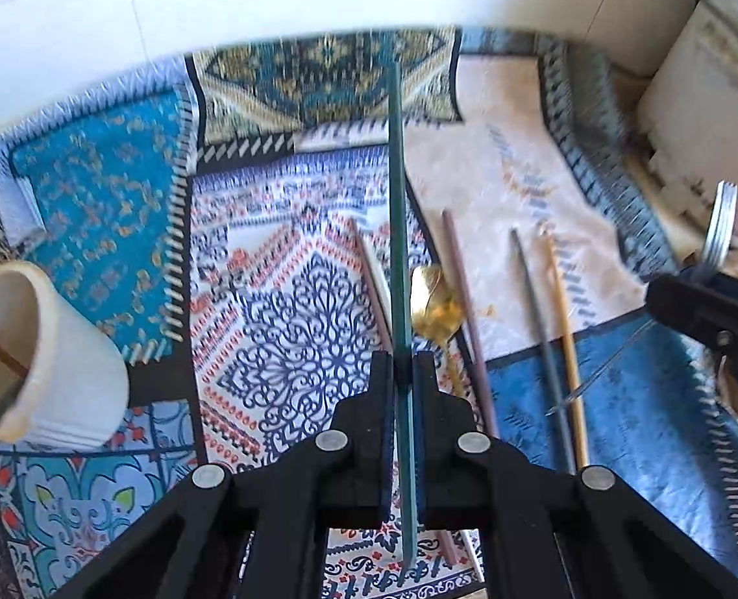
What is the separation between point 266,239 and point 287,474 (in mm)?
220

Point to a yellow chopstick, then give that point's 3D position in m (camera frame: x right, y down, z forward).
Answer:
(566, 339), at (0.136, 0.030, 0.252)

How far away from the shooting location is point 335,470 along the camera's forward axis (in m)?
0.075

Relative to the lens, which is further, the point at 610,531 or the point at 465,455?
the point at 465,455

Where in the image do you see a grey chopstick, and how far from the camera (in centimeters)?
(537, 313), 25.9 centimeters

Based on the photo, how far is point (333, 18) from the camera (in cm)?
27.5

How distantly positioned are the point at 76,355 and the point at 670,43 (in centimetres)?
61.1

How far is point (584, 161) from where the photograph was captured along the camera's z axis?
0.335m

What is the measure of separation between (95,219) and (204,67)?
15.5 centimetres

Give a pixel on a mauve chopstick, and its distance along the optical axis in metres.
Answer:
(465, 313), 0.255 metres

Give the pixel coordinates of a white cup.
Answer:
(40,357)

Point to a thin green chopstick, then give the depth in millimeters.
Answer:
[397,208], 136 millimeters

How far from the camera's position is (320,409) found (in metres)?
0.226

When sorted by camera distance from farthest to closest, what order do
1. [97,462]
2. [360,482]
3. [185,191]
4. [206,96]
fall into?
[206,96]
[185,191]
[97,462]
[360,482]

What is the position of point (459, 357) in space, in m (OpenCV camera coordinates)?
(0.056, 0.037, 0.245)

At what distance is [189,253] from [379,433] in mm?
227

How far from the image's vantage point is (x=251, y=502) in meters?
0.068

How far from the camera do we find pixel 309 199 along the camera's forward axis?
0.286 metres

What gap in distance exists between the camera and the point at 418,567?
0.189 m

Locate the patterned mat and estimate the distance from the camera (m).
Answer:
(274,338), 0.242 m

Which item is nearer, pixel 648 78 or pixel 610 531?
pixel 610 531

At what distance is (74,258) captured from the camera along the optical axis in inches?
9.81

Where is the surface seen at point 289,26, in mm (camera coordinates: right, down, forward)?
(-73, -227, 275)
